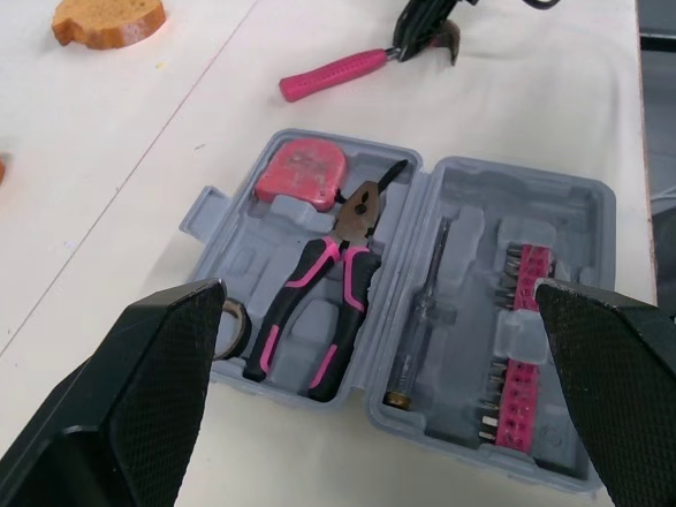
Input: Which of the spot at pixel (590,85) and the spot at pixel (366,269) is at the greater distance from the camera? Answer in JSON.
Output: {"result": "spot at pixel (590,85)"}
Input: How far does the thin screwdriver near (423,311) sit from the spot at pixel (253,143) (mm)? Answer in JSON.
Output: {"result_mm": 209}
Input: Estimate the real-world distance between the spot at pixel (320,142) and the spot at pixel (590,85). (Unit: mm) Answer in JSON.
Output: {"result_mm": 248}
Input: How far off is the thin screwdriver near (423,311) from whoever took this picture (mm)? Answer in JSON.
Output: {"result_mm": 273}
Input: How much distance separates the camera from the spot at pixel (311,413) (mm)? Answer in JSON.
Output: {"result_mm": 254}
Input: Could you work out the distance between the spot at pixel (245,96) and the spot at pixel (519,284) (mm)? Answer in JSON.
Output: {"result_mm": 296}
